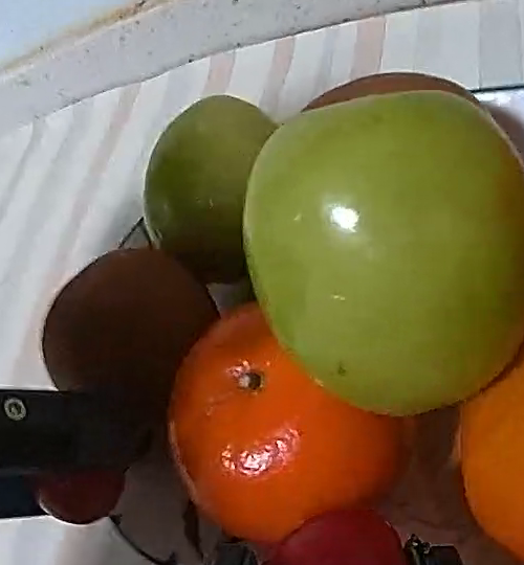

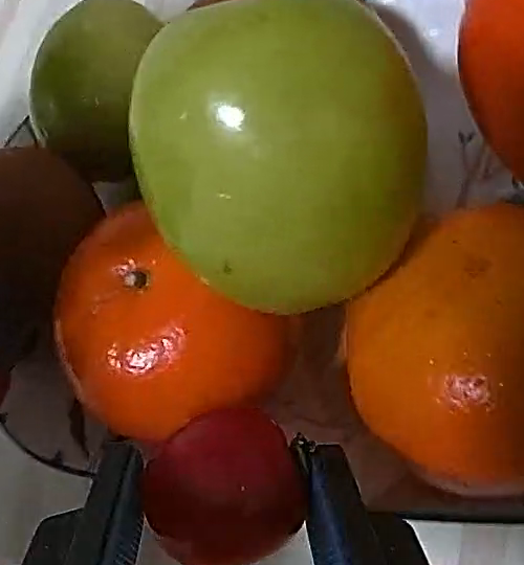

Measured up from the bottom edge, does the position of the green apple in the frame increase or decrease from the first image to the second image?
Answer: Increase
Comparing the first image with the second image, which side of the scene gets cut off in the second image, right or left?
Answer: Left
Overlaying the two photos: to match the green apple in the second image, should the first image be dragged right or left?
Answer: Left
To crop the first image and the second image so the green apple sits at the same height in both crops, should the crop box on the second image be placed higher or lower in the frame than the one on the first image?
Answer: Higher
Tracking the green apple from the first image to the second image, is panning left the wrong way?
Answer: No
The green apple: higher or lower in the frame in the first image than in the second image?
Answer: Lower
